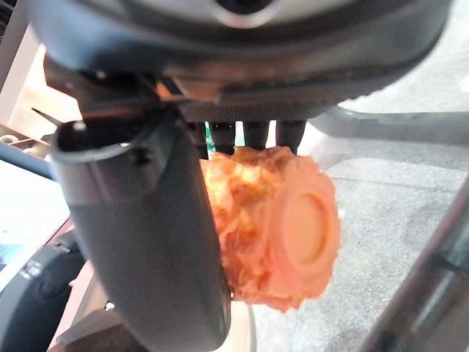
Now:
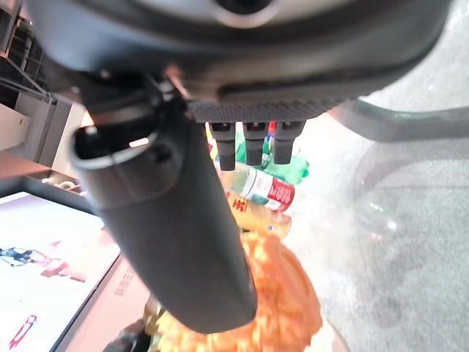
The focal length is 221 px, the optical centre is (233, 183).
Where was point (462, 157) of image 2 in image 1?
[391, 158]
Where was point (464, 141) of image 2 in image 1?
[395, 144]
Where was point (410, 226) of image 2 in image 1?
[340, 212]
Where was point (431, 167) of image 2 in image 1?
[366, 164]
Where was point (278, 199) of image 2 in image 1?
hidden
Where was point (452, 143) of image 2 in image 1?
[385, 144]
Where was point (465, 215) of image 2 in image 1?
[382, 208]
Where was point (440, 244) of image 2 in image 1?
[359, 230]
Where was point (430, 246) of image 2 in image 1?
[352, 230]
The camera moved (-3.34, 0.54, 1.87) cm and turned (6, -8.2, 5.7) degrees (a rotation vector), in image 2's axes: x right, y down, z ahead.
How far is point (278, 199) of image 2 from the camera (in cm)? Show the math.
Match in image 1: hidden, so can't triangulate
Estimated depth: about 39.6 cm
